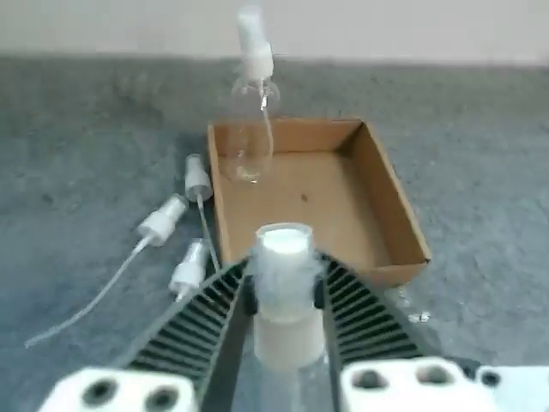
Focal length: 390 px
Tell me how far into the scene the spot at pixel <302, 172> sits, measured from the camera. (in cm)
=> 34.2 cm.
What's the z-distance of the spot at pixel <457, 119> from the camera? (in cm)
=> 41.5 cm.
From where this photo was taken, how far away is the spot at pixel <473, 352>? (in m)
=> 0.282 m.
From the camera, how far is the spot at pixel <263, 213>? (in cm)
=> 31.4 cm.
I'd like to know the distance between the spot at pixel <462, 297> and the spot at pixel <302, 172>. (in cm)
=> 16.3 cm.
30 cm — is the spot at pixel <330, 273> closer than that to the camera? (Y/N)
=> Y.
